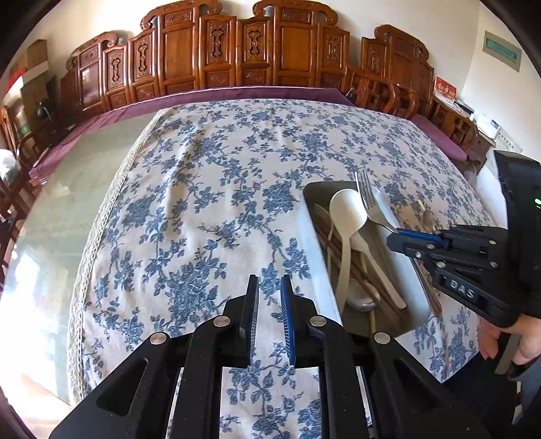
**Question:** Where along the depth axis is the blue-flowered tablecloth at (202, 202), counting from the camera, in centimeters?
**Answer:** The camera is 31.0 centimeters from the blue-flowered tablecloth at (202, 202).

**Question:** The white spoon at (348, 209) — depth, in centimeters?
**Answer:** About 26.5 centimeters from the camera.

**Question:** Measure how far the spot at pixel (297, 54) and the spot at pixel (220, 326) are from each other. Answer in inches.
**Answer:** Roughly 55.2 inches.

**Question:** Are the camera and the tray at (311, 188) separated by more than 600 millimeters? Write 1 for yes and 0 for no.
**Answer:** 0

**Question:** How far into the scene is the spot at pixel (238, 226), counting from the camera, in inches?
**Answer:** Somewhere near 11.3 inches.

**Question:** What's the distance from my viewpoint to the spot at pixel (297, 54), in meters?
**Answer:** Depth: 0.922 meters.

